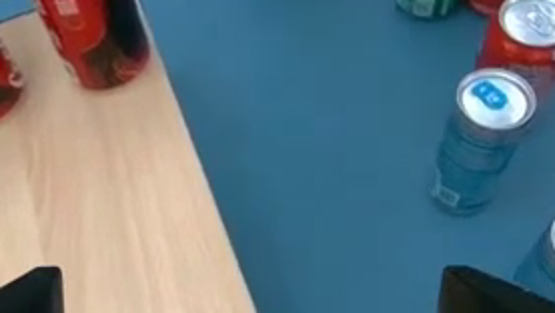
Does the camera see point <333, 293> from a shorter distance than point <201, 77>? Reply YES or NO. -> YES
Estimate depth: point <467, 187>. -> Its depth is about 54.6 cm.
In this picture, how far from the camera is point <173, 257>? -> Around 41.2 cm.
I need the actual distance from point <201, 77> to point <467, 187>, not the on-screen one. -> About 29.0 cm apart.
Tell me the distance between the camera and point <107, 251>. -> It's roughly 41.5 cm from the lens.
Could you work out the distance between point <107, 251> and point <173, 257>? -> Around 4.5 cm, point to point.
